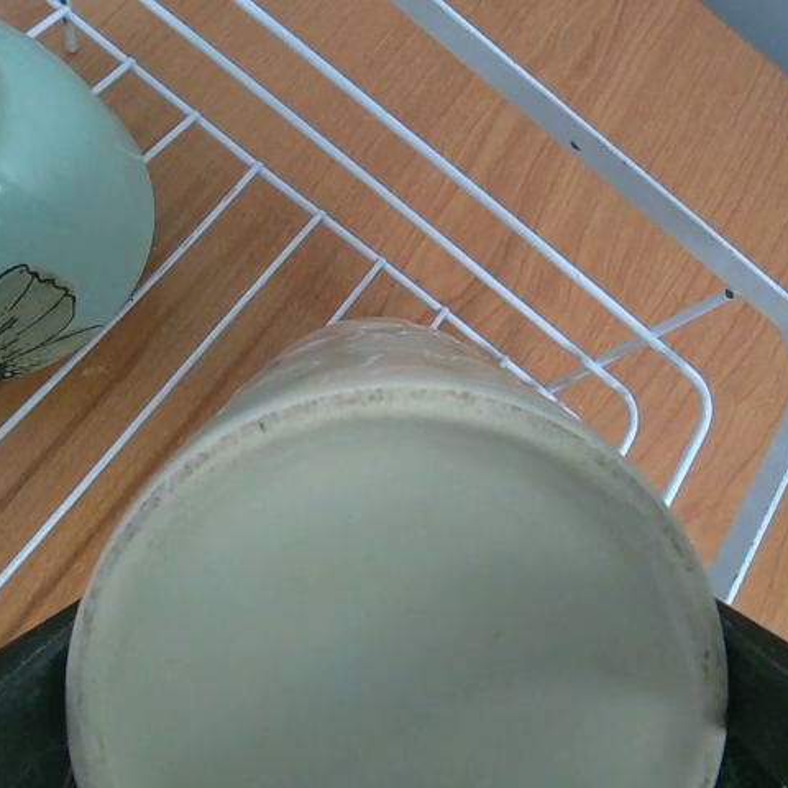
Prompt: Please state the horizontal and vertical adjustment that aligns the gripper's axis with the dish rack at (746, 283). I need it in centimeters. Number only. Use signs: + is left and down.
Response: (-10.4, -2.3)

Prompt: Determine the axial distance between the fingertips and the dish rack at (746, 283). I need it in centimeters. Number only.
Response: 11.3

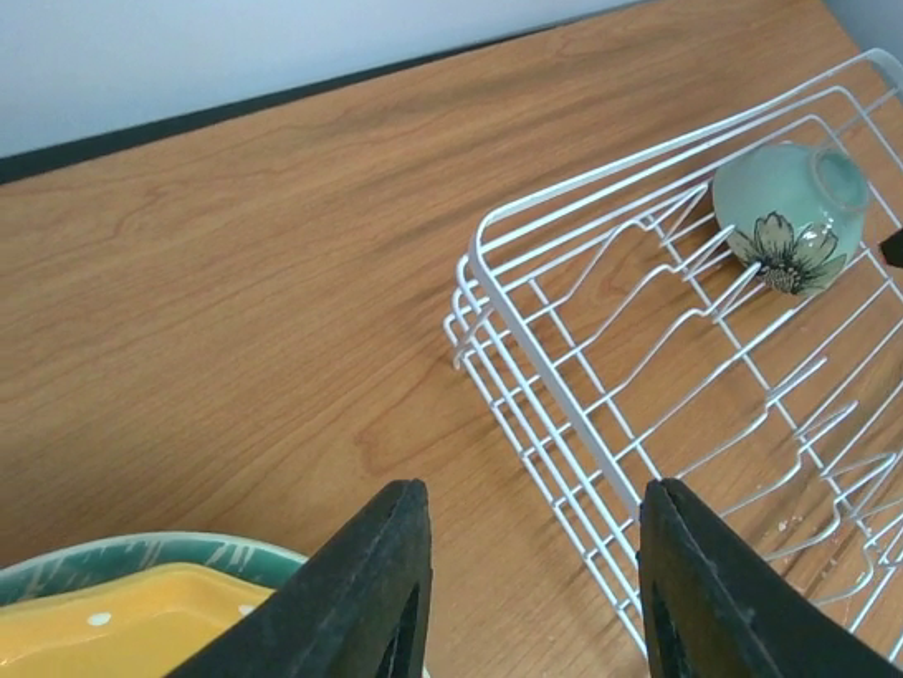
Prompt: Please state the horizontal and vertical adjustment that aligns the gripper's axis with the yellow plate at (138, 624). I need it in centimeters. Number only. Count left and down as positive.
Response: (+12.7, +11.6)

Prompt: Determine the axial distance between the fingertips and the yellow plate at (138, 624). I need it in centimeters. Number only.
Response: 6.9

